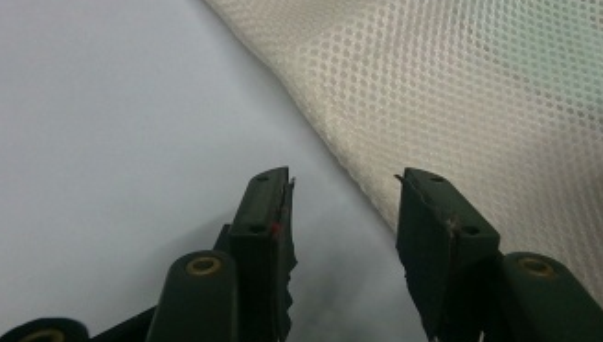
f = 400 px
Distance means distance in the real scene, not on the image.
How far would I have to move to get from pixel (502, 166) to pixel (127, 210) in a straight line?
137 millimetres.

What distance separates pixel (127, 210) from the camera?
137 millimetres.

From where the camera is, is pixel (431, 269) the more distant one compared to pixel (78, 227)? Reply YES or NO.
NO.

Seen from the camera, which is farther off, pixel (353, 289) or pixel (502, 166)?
Pixel (502, 166).

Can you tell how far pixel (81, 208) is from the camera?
136 millimetres.

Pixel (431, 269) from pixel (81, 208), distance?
117 millimetres.

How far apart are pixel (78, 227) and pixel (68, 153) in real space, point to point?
31 millimetres.

